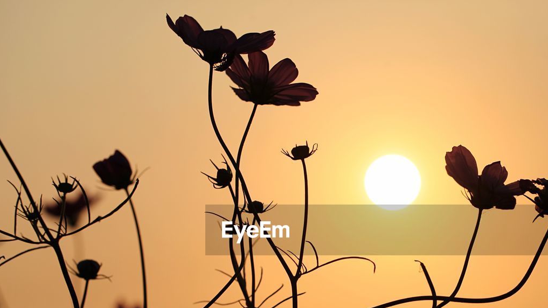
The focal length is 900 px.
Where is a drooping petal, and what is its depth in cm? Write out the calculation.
Location: (294, 95)
Endpoints: (270, 99), (317, 90)
Apparent size = √((317 − 270)² + (99 − 90)²) = 48 px
True size ≈ 3.3 cm
Depth = focal length × true size ÷ apparent size = 900 × 3.3 ÷ 48 = 61.9 cm
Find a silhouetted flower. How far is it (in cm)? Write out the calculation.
Location: (219, 42)
Endpoints: (171, 28), (270, 46)
Apparent size = √((270 − 171)² + (46 − 28)²) = 101 px
True size ≈ 6.5 cm
Depth = focal length × true size ÷ apparent size = 900 × 6.5 ÷ 101 = 57.9 cm
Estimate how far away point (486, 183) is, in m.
0.601
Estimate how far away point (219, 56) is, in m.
0.584
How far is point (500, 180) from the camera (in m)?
0.606
